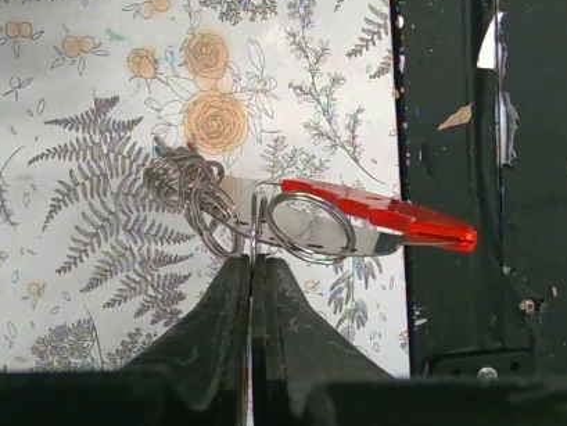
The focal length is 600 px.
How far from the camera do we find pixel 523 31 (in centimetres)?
36.8

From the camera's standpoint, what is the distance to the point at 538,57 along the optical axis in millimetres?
371

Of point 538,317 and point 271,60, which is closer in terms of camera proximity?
point 271,60

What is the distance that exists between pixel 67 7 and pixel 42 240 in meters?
0.146

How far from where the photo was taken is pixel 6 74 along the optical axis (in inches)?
14.14

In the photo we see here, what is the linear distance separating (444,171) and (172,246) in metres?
0.181

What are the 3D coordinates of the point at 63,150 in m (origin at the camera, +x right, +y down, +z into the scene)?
(-0.138, -0.039, 0.369)

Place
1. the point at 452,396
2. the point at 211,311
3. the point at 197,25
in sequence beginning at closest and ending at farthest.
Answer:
the point at 452,396, the point at 211,311, the point at 197,25

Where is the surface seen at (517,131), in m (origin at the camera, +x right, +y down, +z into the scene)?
(0.148, -0.052, 0.379)

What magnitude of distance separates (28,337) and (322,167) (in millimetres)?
222

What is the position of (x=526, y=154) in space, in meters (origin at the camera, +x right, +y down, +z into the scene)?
(0.154, -0.037, 0.382)

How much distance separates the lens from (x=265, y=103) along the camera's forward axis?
371 millimetres

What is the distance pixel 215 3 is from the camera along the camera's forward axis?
14.12 inches

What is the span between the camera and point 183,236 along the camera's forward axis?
38.3 centimetres

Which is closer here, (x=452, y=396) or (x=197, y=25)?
(x=452, y=396)

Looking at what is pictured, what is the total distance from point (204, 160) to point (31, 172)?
4.33 inches

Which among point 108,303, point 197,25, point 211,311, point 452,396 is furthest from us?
point 108,303

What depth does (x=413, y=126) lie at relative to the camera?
37.7 cm

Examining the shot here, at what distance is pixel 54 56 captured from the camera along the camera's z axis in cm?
35.9

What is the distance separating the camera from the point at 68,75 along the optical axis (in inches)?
14.23

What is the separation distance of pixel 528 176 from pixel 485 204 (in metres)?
0.032

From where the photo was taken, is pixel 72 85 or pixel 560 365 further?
pixel 560 365

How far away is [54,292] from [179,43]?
17.8 centimetres
